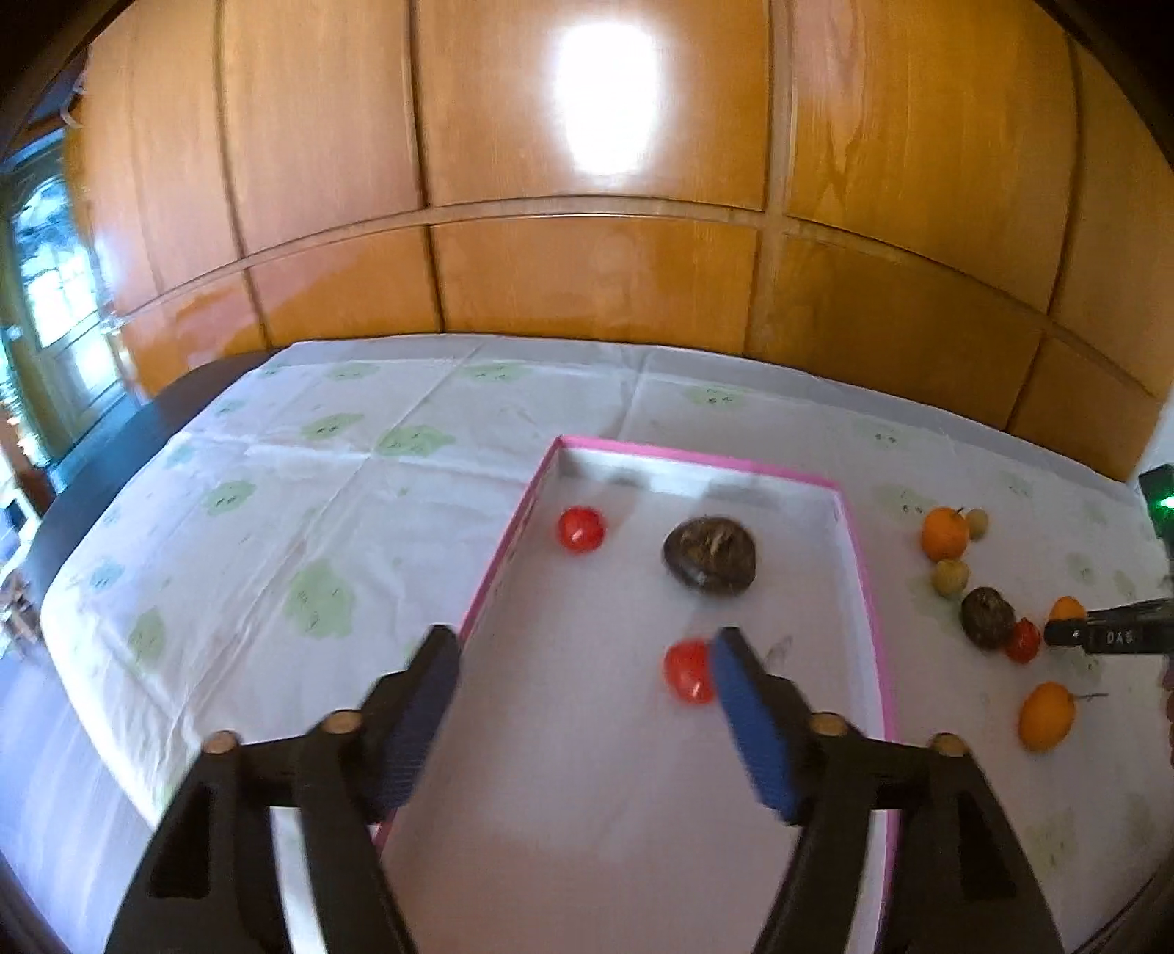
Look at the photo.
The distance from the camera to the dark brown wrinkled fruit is 0.217 m.
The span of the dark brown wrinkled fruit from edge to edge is 0.049 m.
